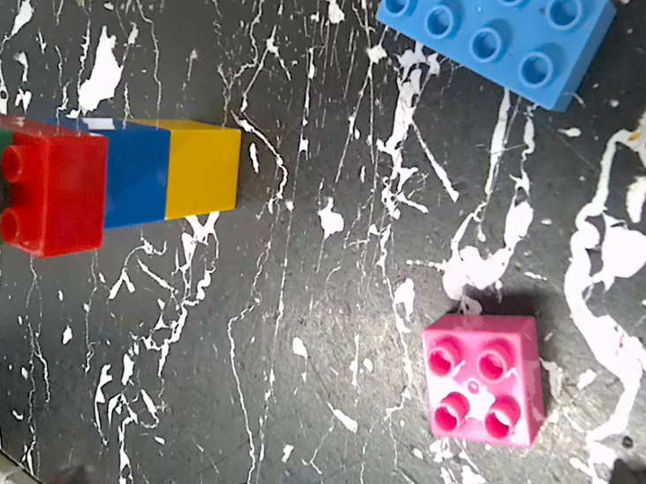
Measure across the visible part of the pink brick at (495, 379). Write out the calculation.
Real size ≈ 3.4 cm
Opposite edges: (427, 385), (539, 376)
Size in the image = √((539 − 427)² + (385 − 376)²) = 112 px
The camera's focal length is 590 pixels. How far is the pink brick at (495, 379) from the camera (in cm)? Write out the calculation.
Depth = focal length × real size / size in the image = 590 × 3.4 / 112 = 17.9 cm
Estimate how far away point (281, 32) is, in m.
0.234
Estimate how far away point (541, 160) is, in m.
0.184
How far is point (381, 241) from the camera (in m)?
0.214
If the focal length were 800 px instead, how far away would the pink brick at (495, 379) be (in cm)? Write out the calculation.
Depth = focal length × real size / size in the image = 800 × 3.4 / 112 = 24.3 cm
